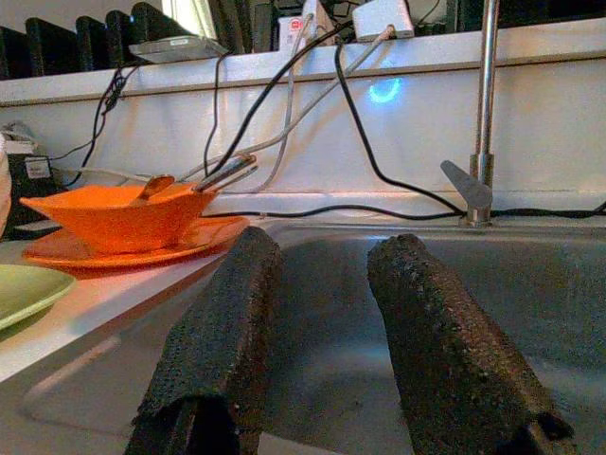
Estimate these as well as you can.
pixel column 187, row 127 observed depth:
23.5in
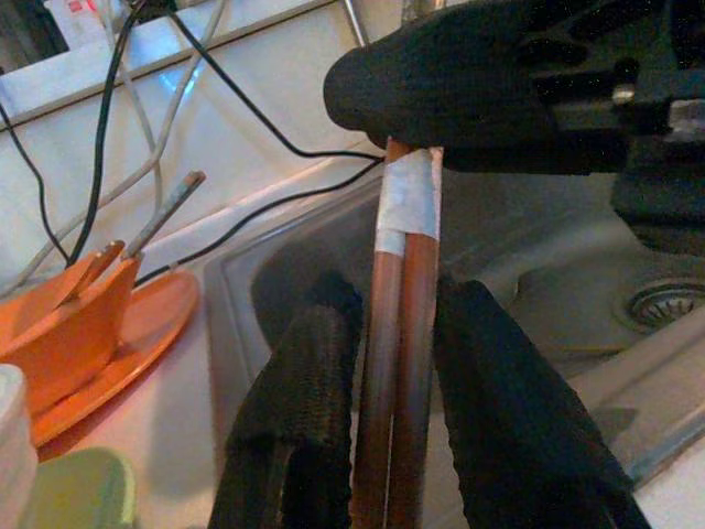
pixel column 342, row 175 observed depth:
21.8in
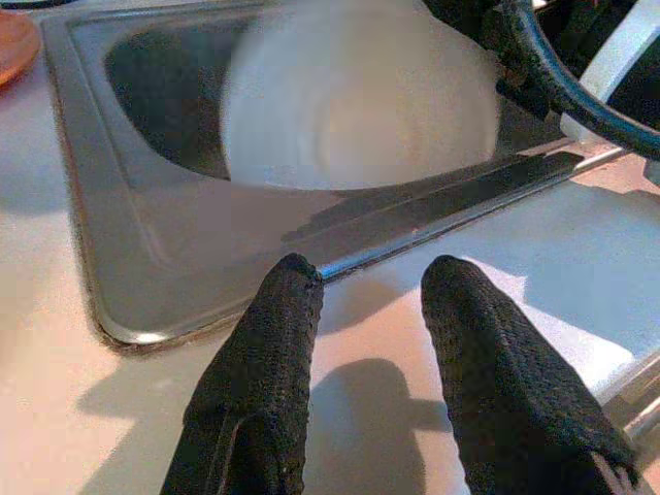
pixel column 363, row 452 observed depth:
4.0in
